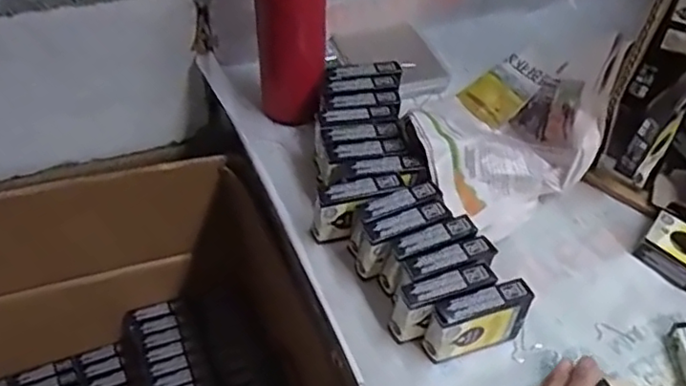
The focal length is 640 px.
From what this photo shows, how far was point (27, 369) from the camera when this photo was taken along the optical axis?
2.473ft

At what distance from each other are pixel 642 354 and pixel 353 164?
0.903ft

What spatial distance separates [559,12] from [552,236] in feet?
1.34

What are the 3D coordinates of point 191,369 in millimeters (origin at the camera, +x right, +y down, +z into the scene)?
(-174, 203, 732)

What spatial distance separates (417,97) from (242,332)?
33.1 cm

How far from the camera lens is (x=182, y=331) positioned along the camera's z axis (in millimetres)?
760

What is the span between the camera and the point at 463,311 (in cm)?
45.2

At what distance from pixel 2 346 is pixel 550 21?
78.6 cm

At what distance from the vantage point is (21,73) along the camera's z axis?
23.03 inches

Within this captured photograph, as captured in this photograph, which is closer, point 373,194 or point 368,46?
point 373,194

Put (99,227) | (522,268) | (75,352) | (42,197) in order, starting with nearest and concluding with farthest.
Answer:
(522,268) → (42,197) → (99,227) → (75,352)

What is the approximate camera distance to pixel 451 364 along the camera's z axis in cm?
48.6

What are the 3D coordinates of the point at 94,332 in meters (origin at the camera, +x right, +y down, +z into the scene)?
(-0.299, 0.168, 0.765)

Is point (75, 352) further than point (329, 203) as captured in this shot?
Yes

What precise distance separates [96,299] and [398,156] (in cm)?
40.5

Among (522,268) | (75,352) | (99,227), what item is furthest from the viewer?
(75,352)

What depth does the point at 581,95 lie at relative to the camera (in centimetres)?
58.2

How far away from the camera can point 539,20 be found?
851 millimetres

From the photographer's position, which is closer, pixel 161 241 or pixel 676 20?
pixel 676 20

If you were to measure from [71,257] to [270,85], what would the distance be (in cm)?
27.7

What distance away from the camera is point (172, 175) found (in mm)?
641

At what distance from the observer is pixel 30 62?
576 mm

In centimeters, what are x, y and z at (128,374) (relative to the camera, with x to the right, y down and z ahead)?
(-26.4, 22.3, 78.4)
